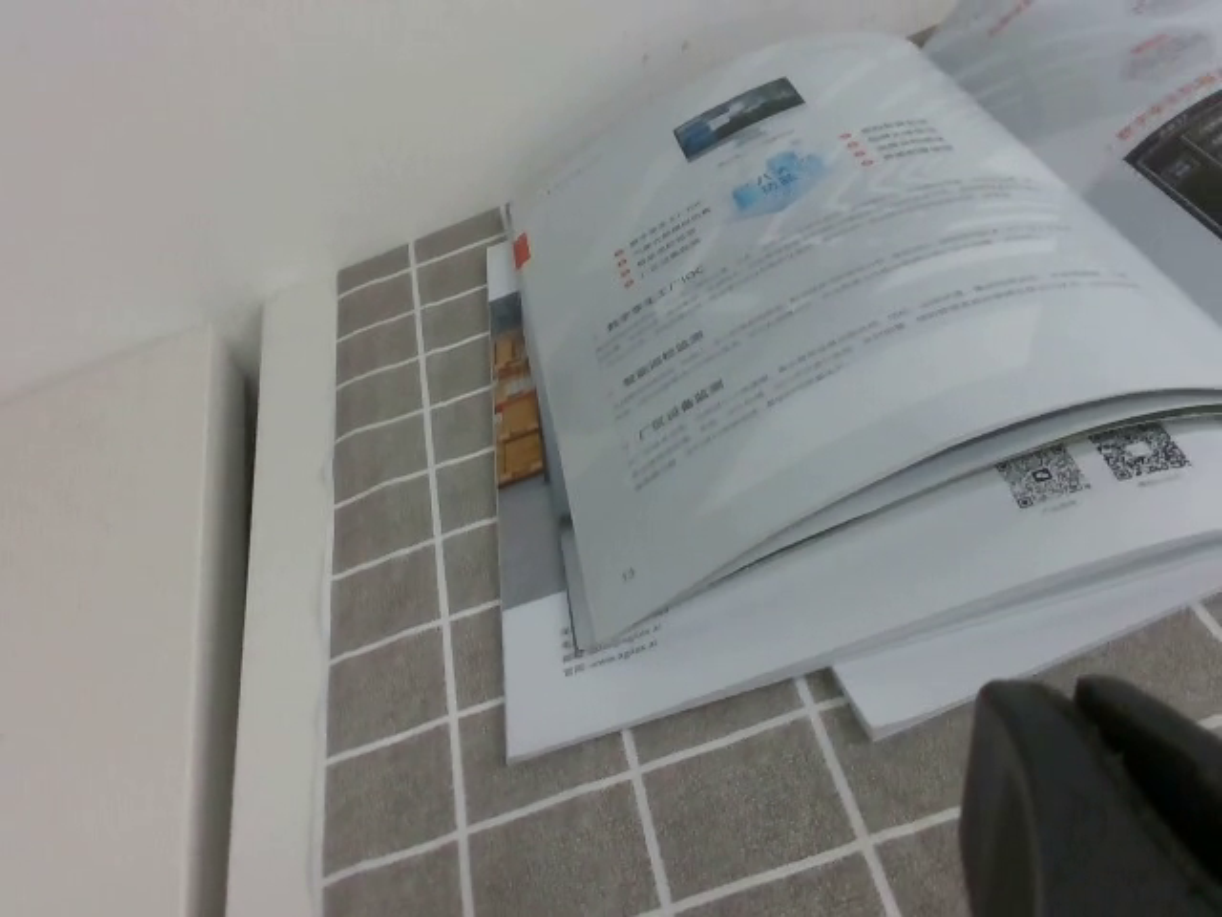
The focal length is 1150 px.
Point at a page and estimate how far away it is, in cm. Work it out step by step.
Position in the image: (808, 277)
Edges: (549, 400), (1065, 189)
Size in the image = √((1065 − 549)² + (400 − 189)²) = 557 px
Actual size ≈ 18.7 cm
Depth = focal length × actual size ÷ size in the image = 1150 × 18.7 ÷ 557 = 38.6 cm
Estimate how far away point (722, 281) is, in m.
0.393
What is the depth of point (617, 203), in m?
0.471
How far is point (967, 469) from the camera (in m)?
0.308
